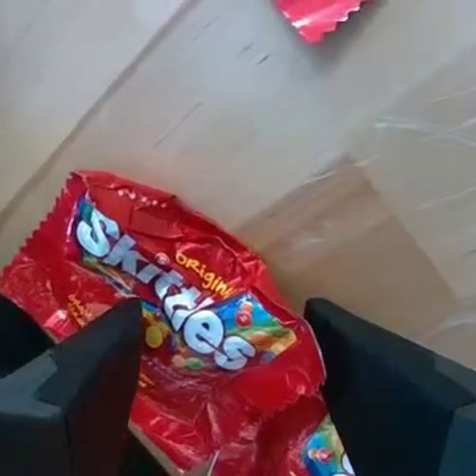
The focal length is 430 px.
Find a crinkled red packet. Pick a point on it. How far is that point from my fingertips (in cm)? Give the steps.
Where the fingertips would meet: at (225, 316), depth ≈ 11.0 cm
Crinkled red packet: at (122, 245), depth ≈ 10.2 cm
Forward = object depth - fingertip depth = 10.2 - 11.0 = -0.8 cm
Right of the fingertips ≈ -2.5 cm
Down from the fingertips ≈ -1.8 cm
Straight-line distance = √(forward² + right² + down²) = √((-0.8)² + (-2.5)² + (-1.8)²) = 3.2 cm
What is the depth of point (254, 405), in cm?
9.9
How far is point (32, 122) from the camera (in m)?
0.108
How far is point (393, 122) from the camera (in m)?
0.078
